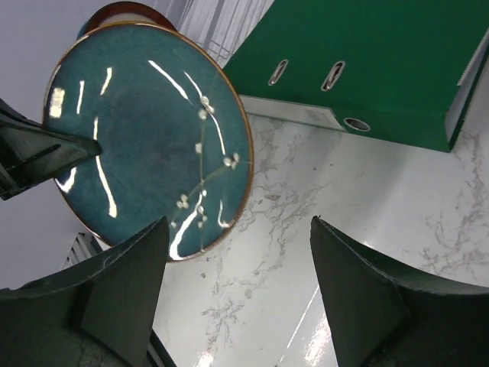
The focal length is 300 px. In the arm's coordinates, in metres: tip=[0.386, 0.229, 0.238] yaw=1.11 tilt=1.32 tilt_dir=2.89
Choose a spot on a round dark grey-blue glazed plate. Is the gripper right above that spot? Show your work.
Round dark grey-blue glazed plate: at (134, 88)
Spot straight below the gripper: (372, 265)
Gap right in the picture ≈ -0.112 m
Gap up in the picture ≈ 0.139 m
Picture right, in the arm's axes = (cos(yaw), sin(yaw)) = (cos(1.11), sin(1.11)) = (0.445, 0.896)
Picture up, in the arm's axes = (-sin(yaw), cos(yaw)) = (-0.896, 0.445)
Move = gap right · picture right + gap up · picture up = -0.112 · (0.445, 0.896) + 0.139 · (-0.896, 0.445) = (-0.174, -0.038) m
Target = tip + move = (0.386, 0.229) + (-0.174, -0.038) = (0.212, 0.191) m
Length of the move = √((-0.174)² + (-0.038)²) = 0.178 m
Lined up (within 0.02 m)? 0.178 ≥ 0.02, so no
